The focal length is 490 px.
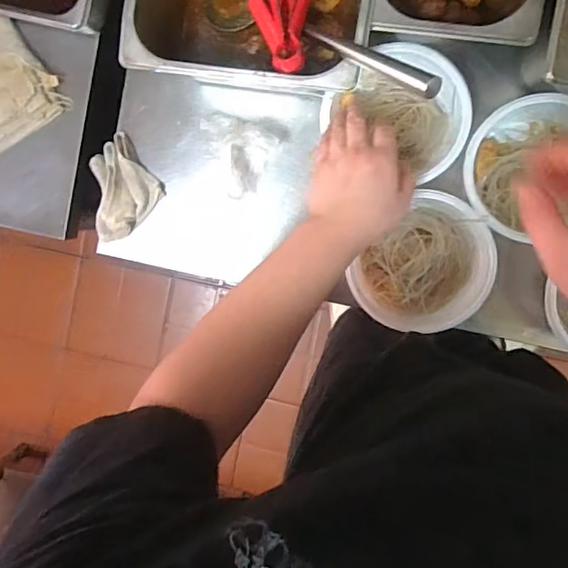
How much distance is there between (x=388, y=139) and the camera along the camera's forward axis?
541 mm

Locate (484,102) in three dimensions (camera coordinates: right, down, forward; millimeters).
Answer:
(268, -253, 677)

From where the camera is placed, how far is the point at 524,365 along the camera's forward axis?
3.179 feet

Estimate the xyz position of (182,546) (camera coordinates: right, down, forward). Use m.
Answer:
(-0.053, 0.130, 0.260)

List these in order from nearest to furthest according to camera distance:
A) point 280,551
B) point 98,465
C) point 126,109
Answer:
point 280,551, point 98,465, point 126,109

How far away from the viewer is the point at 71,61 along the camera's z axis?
2.062 ft

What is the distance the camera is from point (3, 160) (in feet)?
2.168

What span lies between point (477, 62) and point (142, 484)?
63.9 cm

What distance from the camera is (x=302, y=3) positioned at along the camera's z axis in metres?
0.510

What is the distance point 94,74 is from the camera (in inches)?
25.15

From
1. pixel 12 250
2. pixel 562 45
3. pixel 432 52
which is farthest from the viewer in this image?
pixel 12 250

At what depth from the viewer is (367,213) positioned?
0.489m

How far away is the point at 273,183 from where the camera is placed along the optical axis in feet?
2.196

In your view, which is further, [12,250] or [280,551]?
[12,250]

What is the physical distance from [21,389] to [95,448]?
1.390 meters

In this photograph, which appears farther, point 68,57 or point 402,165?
point 68,57

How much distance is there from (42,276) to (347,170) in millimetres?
1332

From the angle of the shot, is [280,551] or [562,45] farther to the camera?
[562,45]

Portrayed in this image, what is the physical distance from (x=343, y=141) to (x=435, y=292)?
0.780ft

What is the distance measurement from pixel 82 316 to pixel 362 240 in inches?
51.75

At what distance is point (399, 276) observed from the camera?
63.7 centimetres

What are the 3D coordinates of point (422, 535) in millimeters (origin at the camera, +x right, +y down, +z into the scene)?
(88, 161, 354)

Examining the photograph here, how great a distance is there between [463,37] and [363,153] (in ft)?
0.507
